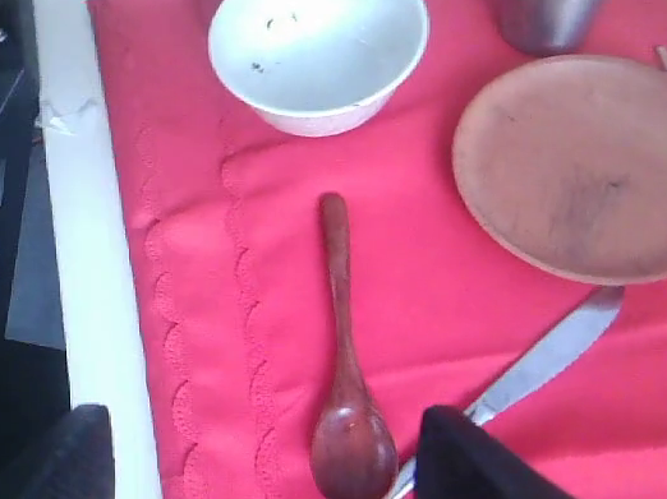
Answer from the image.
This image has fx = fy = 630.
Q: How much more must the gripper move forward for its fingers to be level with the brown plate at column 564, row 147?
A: 10.5 inches
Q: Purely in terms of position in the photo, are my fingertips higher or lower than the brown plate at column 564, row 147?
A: Lower
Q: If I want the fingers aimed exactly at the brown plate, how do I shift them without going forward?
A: Right 6.9 inches, then up 0.6 inches
